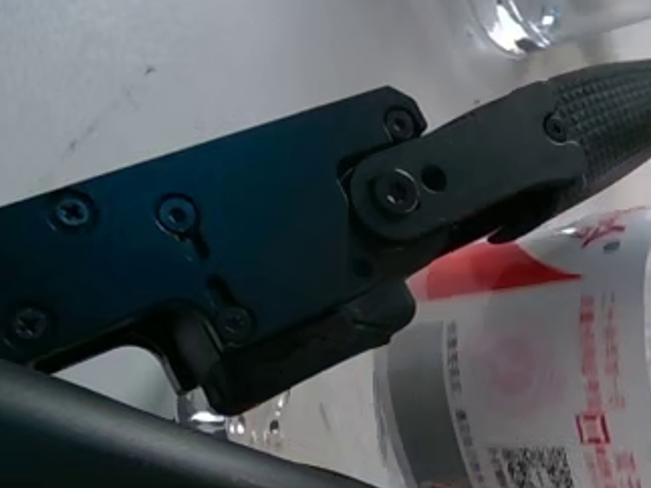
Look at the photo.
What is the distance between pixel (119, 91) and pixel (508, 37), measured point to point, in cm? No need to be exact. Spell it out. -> Sixteen centimetres.
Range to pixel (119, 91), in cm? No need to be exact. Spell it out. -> Nineteen centimetres.
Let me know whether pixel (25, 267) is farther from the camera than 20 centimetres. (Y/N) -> N.
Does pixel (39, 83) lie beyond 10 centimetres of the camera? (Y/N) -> Y.
